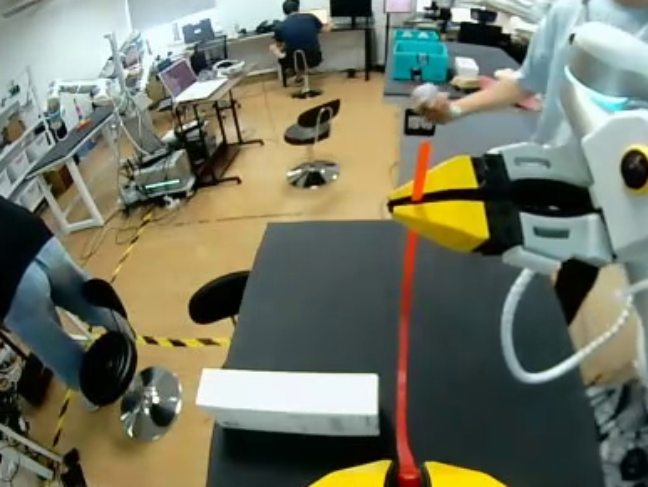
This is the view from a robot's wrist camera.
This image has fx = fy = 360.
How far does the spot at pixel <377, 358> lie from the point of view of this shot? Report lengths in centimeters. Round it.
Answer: It's about 61 cm away.
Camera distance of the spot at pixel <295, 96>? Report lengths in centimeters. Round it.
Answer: 399 cm or so.
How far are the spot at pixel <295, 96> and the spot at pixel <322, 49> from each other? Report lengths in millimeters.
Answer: Estimated: 893 mm.
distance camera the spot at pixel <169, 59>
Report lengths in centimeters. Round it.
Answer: The spot at pixel <169, 59> sits about 424 cm away.
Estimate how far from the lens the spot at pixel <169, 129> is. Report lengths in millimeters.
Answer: 3834 mm from the camera.
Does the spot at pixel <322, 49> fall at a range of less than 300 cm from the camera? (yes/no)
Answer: no
